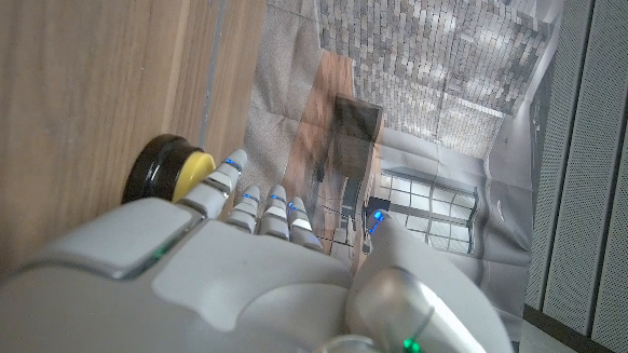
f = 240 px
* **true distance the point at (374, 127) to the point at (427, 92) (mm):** 175
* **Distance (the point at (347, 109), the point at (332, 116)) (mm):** 40
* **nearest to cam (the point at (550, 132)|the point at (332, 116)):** point at (332, 116)
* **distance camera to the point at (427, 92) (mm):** 611
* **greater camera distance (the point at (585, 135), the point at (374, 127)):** point at (585, 135)
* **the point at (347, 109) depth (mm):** 571
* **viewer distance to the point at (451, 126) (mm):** 622
